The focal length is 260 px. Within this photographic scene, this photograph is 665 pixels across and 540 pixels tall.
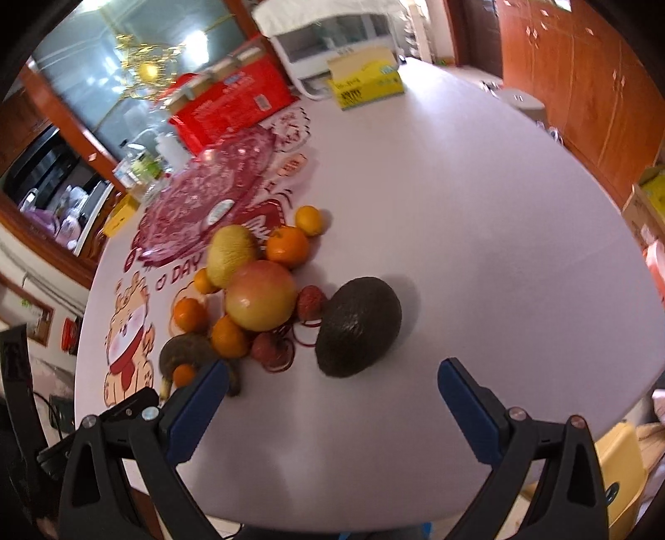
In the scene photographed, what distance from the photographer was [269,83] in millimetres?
443

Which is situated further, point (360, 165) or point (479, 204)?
point (360, 165)

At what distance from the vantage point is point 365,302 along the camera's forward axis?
169 mm

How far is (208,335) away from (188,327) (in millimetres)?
27

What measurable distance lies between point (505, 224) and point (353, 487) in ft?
0.914

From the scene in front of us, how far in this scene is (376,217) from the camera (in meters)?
0.263

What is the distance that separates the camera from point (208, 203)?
40.3 cm

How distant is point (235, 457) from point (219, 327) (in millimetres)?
132

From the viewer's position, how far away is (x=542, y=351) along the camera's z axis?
0.493 feet

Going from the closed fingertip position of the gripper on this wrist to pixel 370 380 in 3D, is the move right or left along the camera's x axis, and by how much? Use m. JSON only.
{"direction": "right", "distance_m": 0.029}

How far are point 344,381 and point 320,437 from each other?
2.06 inches

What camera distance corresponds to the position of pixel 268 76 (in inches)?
16.90

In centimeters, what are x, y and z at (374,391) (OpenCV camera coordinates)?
(3.3, 8.4, 18.7)

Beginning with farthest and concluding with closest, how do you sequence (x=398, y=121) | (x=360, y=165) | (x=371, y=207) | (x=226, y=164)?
(x=226, y=164) → (x=398, y=121) → (x=360, y=165) → (x=371, y=207)

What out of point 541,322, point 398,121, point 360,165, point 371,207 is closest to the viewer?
point 541,322

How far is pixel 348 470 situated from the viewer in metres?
0.164

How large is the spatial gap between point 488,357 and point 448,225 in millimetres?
132

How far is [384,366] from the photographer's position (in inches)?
7.66

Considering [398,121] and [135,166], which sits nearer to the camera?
[398,121]

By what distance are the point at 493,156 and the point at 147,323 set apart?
22.08 inches

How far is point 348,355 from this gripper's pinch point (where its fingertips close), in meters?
0.044

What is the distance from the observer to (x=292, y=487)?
168 mm

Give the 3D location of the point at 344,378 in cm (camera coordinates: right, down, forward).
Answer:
(0.9, 7.6, 20.1)

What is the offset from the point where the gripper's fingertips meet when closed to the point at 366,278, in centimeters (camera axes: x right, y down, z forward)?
(2.3, -4.2, 5.1)

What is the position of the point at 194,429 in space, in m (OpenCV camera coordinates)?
(-0.052, 0.053, 0.073)

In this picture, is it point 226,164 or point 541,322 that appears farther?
point 226,164

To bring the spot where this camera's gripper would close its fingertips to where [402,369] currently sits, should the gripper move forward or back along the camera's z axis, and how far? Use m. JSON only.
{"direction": "forward", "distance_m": 0.059}
